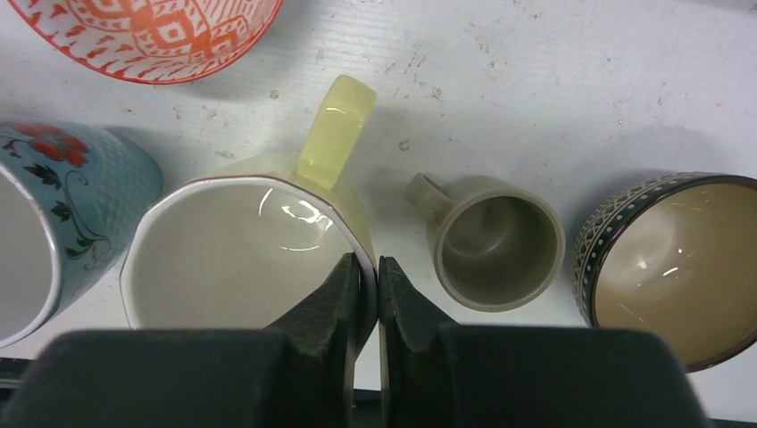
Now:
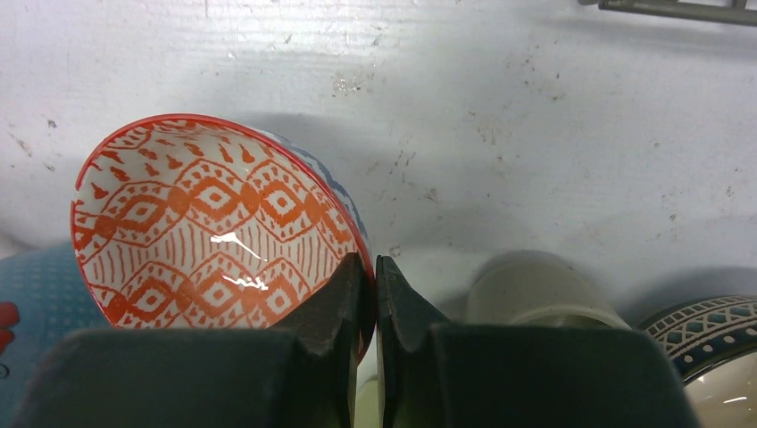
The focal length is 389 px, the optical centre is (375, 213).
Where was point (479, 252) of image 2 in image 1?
[473, 148]
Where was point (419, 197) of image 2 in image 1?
[426, 95]
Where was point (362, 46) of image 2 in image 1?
out of view
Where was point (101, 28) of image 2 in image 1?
out of view
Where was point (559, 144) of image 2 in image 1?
[537, 54]
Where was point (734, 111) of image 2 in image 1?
[661, 35]
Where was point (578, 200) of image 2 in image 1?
[551, 103]
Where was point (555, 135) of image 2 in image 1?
[535, 46]
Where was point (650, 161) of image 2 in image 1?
[604, 73]
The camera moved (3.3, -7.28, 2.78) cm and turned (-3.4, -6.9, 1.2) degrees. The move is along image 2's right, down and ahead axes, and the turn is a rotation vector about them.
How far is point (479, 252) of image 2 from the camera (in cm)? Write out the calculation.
Match in image 1: (473, 148)
Lens distortion: small
Without the rotation = (473, 148) rotated by (3.4, 6.9, -1.2) degrees = (524, 118)
Disparity in y = 118 − 252 = -134 px
Pixels from centre = 118 − 213 = -95 px
Depth = (focal length × move down − pixels from centre × move ahead) ÷ disparity = (389 × (-7.28) − (-95) × 2.78) ÷ (-134) = (-2831.92 − (-264.1)) ÷ (-134) = -2567.82 ÷ (-134) = 19.2 cm
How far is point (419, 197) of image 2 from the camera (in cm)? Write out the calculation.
Match in image 1: (426, 95)
Lens distortion: small
Without the rotation = (426, 95) rotated by (3.4, 6.9, -1.2) degrees = (473, 65)
Disparity in y = 65 − 197 = -132 px
Pixels from centre = 65 − 213 = -148 px
Depth = (focal length × move down − pixels from centre × move ahead) ÷ disparity = (389 × (-7.28) − (-148) × 2.78) ÷ (-132) = (-2831.92 − (-411.44)) ÷ (-132) = -2420.48 ÷ (-132) = 18.3 cm
